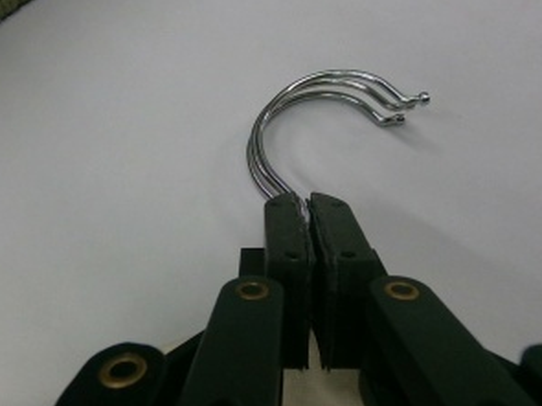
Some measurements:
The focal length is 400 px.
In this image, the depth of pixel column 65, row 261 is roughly 12.8 cm.
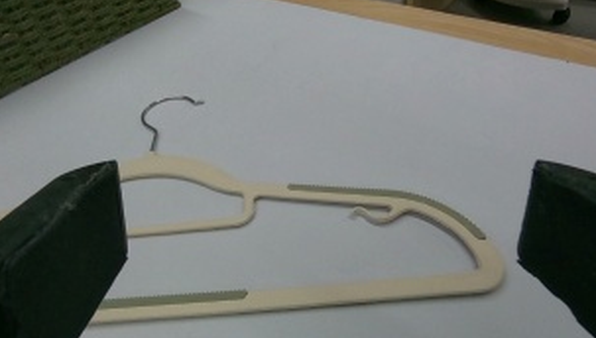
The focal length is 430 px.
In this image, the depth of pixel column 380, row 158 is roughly 29.6 cm.
